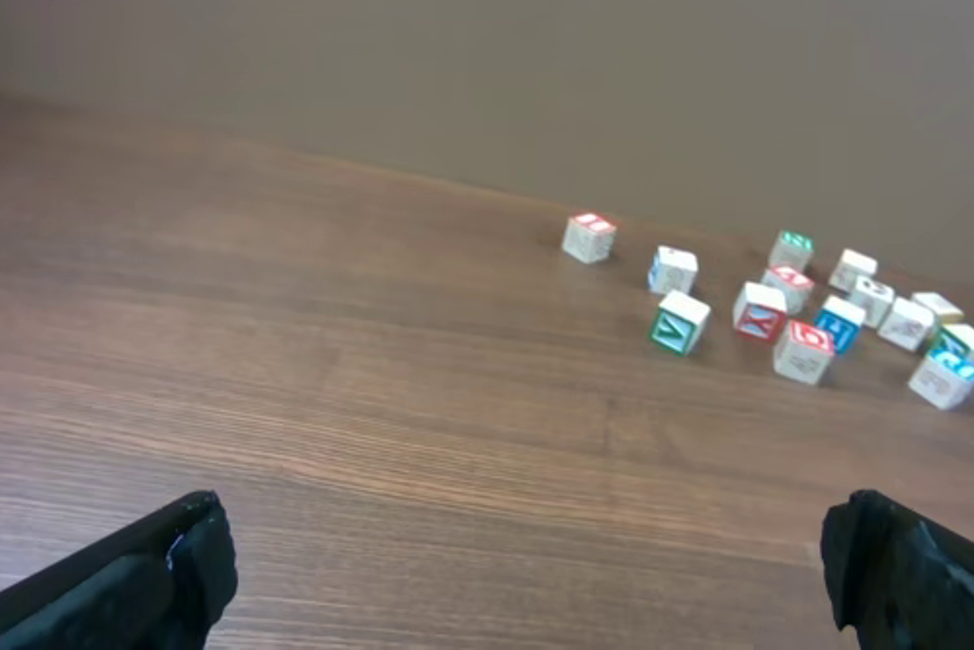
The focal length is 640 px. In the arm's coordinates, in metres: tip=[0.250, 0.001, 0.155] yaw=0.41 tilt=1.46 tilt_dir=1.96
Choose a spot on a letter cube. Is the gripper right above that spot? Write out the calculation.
Letter cube: at (760, 305)
Where the gripper would land: below the image
Gap right in the image: about 0.202 m
Gap up in the image: about 0.343 m
Image right, in the arm's axes = (cos(yaw), sin(yaw)) = (cos(0.41), sin(0.41)) = (0.917, 0.399)
Image up, in the arm's axes = (-sin(yaw), cos(yaw)) = (-0.399, 0.917)
Move = gap right * image right + gap up * image up = 0.202 * (0.917, 0.399) + 0.343 * (-0.399, 0.917) = (0.048, 0.395) m
Target = tip + move = (0.250, 0.001) + (0.048, 0.395) = (0.298, 0.396) m
Distance to move = sqrt(0.048^2 + 0.395^2) = 0.398 m
Lined up (within 0.02 m)? 0.398 >= 0.02, so no
